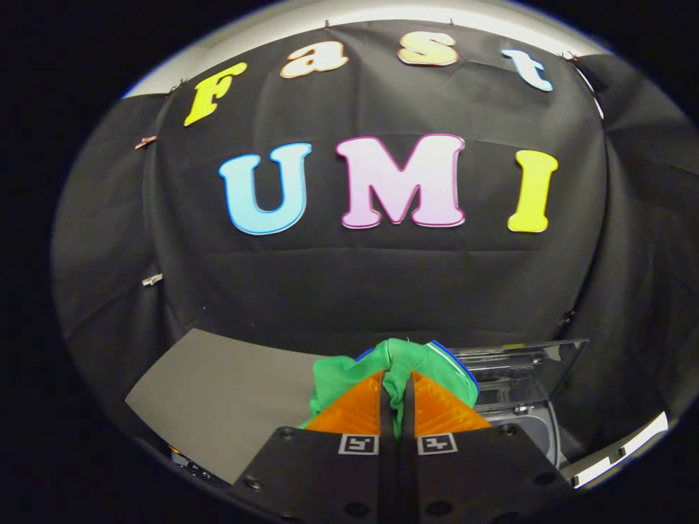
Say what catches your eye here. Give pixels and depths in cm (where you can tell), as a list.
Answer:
- black cloth wall (394, 284): 76.2 cm
- green cloth (365, 367)

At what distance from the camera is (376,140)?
1.940 ft

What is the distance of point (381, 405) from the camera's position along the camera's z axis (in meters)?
0.092

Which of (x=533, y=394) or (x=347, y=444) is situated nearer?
(x=347, y=444)

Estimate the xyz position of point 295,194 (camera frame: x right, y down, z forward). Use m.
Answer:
(-0.172, -0.235, 0.698)

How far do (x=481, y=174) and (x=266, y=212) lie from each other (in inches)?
26.36

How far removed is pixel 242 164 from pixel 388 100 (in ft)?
1.658

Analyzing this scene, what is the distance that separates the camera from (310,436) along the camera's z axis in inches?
2.51

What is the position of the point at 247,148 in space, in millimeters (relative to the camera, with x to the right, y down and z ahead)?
(-357, -423, 650)

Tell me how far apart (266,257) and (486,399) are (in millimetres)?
779

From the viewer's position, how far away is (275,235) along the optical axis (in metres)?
0.758

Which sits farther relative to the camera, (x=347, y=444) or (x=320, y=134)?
(x=320, y=134)

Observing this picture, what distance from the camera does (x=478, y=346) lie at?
0.822m

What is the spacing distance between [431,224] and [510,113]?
50.1 centimetres

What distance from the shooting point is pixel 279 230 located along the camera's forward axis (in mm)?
749

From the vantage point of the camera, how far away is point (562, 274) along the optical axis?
0.632m

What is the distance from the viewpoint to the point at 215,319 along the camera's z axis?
98.5 centimetres

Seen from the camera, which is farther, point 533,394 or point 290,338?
point 290,338
